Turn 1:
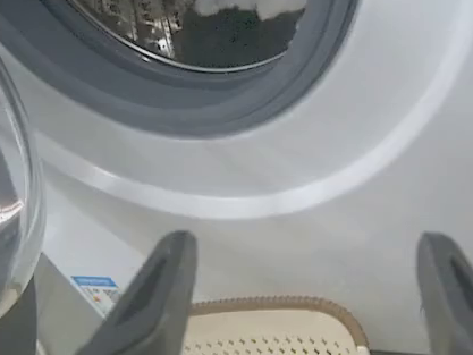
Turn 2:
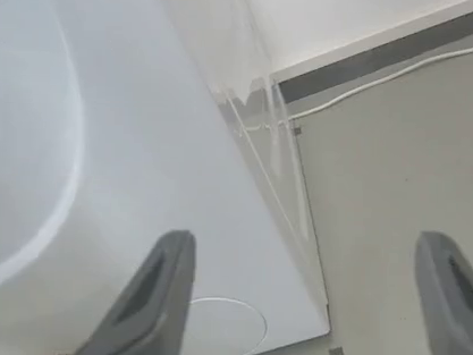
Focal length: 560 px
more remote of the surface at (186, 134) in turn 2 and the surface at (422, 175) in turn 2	the surface at (422, 175) in turn 2
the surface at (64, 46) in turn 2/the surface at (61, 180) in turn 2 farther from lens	the surface at (61, 180) in turn 2
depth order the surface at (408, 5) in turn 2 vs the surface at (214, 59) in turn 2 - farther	the surface at (408, 5) in turn 2
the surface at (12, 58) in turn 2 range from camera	41.0 centimetres
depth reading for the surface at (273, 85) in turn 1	41.9 centimetres
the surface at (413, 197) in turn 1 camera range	41.0 centimetres
